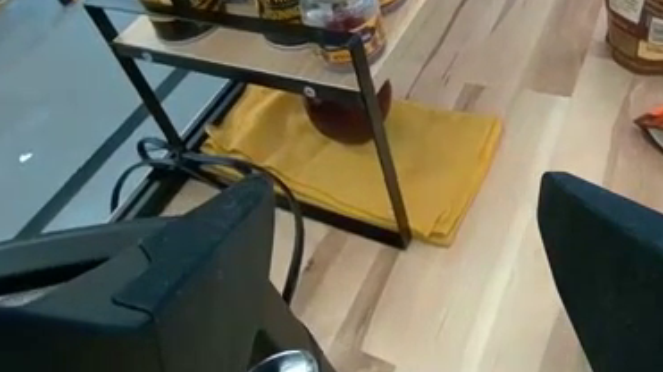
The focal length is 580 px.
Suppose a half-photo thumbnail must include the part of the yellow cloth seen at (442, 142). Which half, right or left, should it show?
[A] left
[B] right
B

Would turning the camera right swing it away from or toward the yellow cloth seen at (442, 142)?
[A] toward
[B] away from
A

